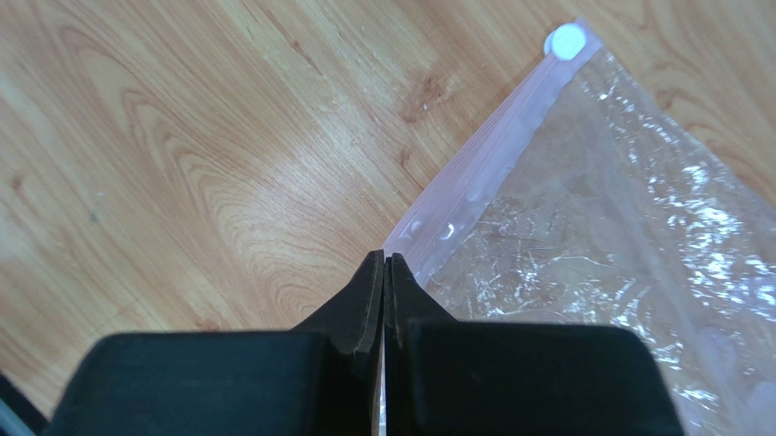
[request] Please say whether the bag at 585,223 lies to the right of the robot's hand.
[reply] yes
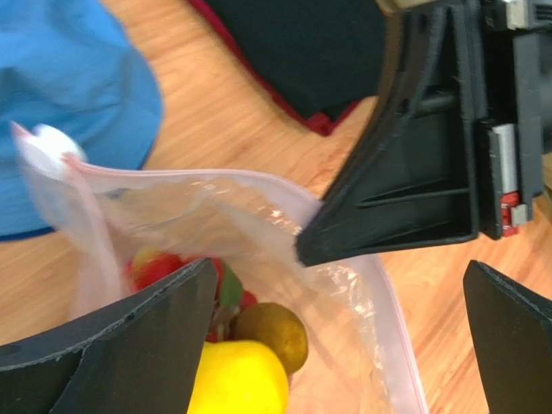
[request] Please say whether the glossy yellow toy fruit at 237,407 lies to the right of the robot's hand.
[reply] no
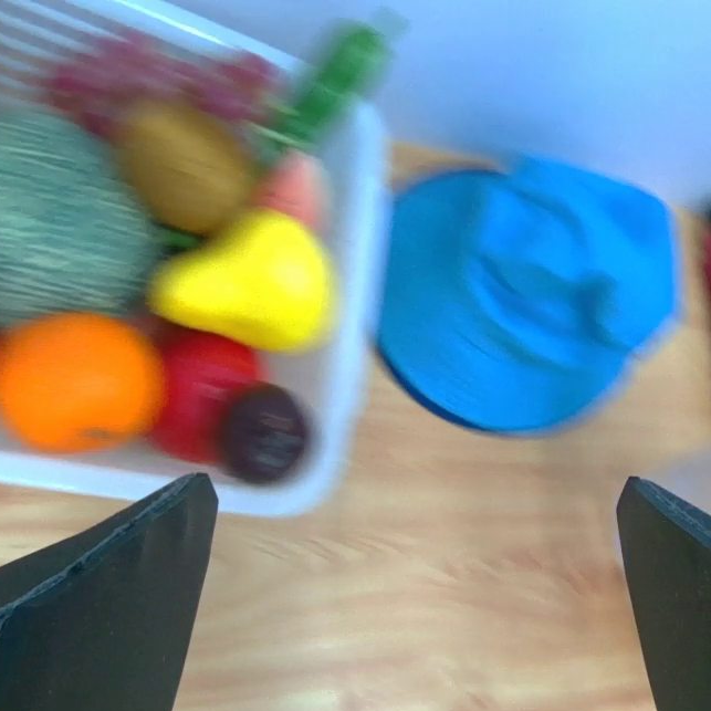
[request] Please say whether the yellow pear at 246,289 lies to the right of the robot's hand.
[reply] no
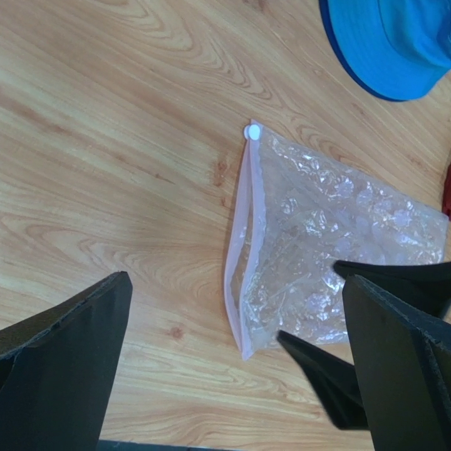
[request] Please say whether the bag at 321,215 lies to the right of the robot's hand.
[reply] yes
